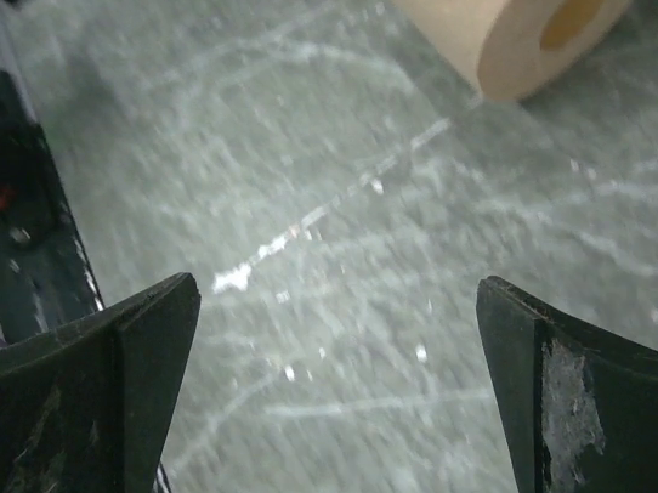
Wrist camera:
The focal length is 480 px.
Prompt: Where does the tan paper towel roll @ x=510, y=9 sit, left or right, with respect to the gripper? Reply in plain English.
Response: Easy: right.

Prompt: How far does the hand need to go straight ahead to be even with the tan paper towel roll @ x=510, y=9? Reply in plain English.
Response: Approximately 12.1 cm.

